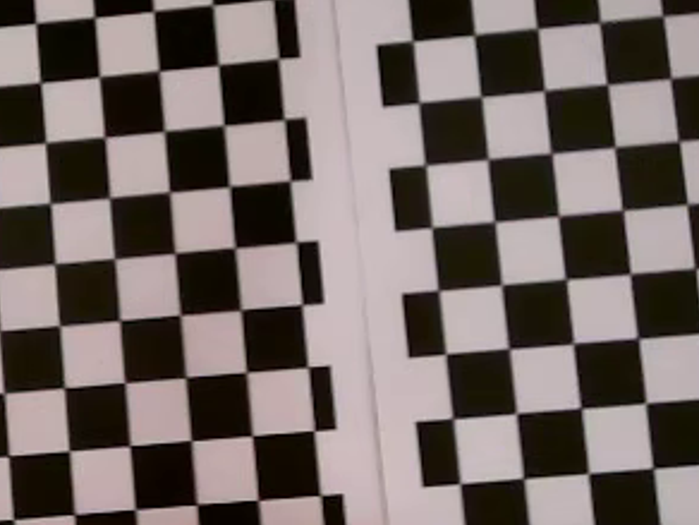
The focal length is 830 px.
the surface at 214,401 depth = 4 in
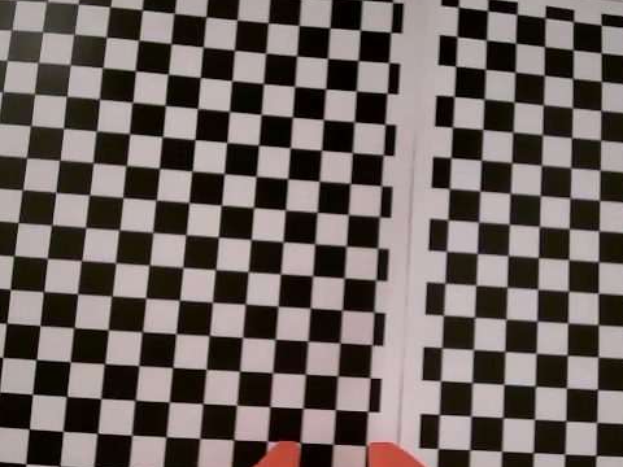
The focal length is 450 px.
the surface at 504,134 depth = 4 in
